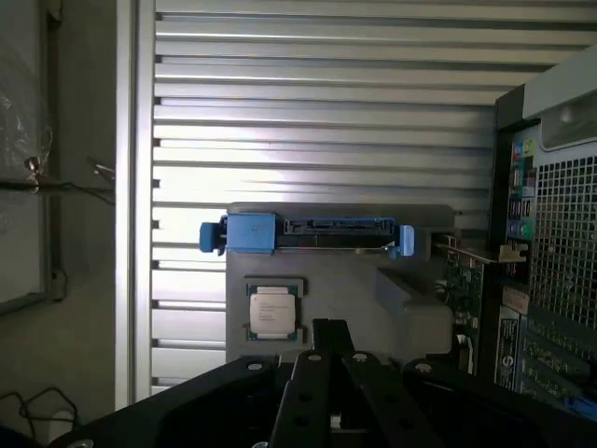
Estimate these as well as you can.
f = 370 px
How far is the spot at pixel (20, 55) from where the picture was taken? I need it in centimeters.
105.1 centimeters.
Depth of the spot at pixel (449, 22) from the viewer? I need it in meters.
0.348 meters.
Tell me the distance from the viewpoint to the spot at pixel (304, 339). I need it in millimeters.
356 millimeters.
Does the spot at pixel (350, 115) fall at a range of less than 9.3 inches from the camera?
No.
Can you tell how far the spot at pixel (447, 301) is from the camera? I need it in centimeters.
31.3 centimeters.
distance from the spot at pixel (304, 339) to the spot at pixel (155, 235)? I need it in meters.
0.179 meters.
